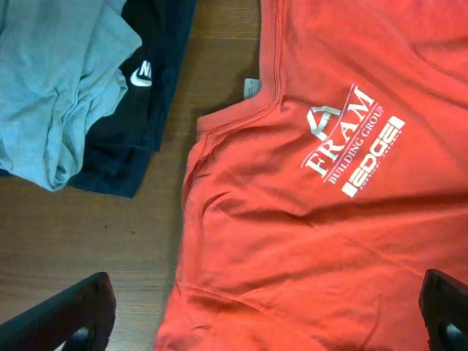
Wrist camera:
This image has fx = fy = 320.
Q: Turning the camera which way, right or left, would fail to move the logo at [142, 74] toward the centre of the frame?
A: right
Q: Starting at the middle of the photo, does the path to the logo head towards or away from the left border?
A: towards
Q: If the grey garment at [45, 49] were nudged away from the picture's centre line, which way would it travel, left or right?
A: left
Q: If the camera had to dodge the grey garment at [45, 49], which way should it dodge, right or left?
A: right
